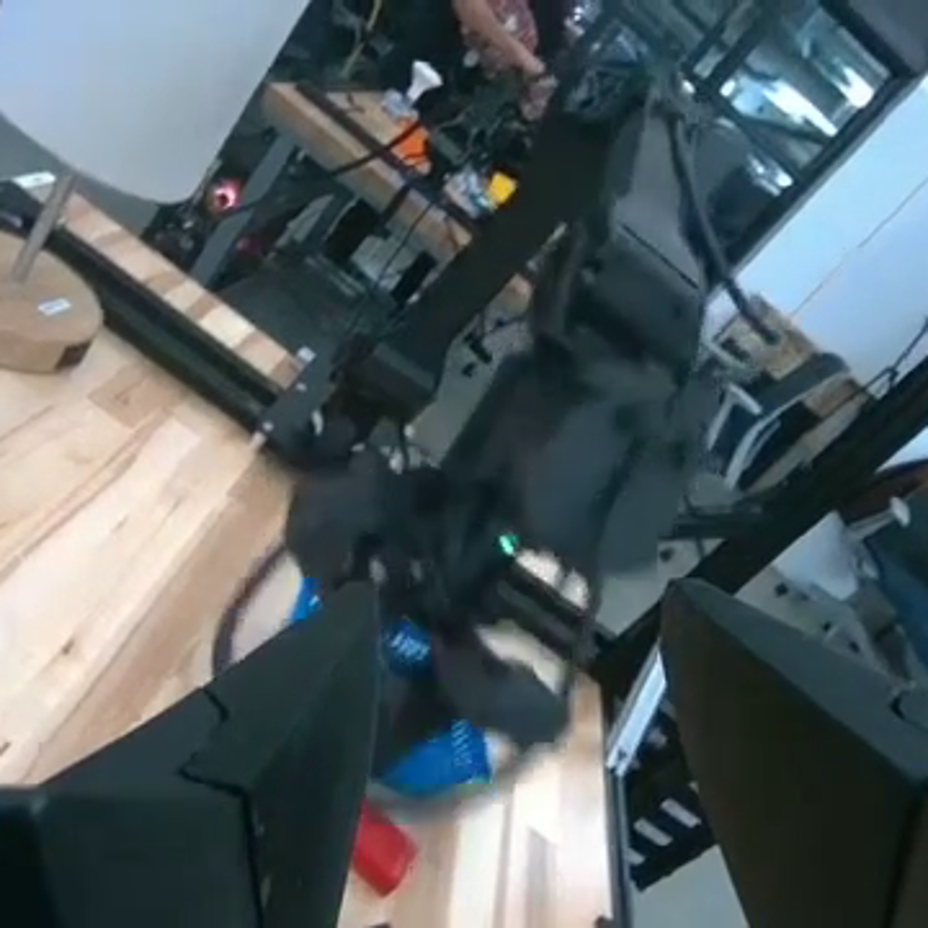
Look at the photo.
> What movement along the gripper's own three axes takes its tips to the red block (m)? Number only. Positive means right and down and forward.
-0.054, 0.330, 0.299
